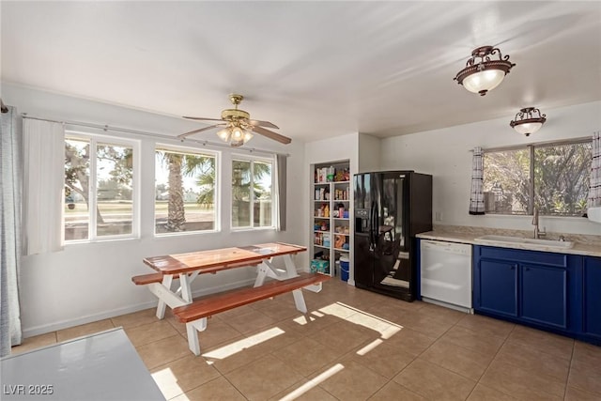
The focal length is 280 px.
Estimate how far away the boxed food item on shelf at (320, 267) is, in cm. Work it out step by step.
Edges: (310, 266), (329, 266)
Physical size ≈ 34.4 cm
Apparent size = 329 - 310 = 19 px
Distance from the camera = focal length × physical size / apparent size = 280 × 34.4 / 19 = 506.9 cm
